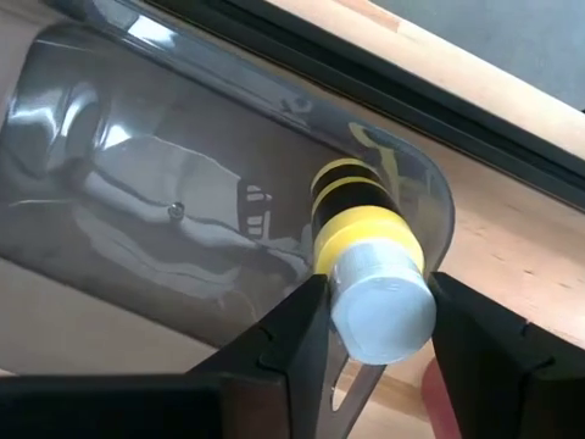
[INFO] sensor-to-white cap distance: 89 millimetres
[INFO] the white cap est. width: 23 millimetres
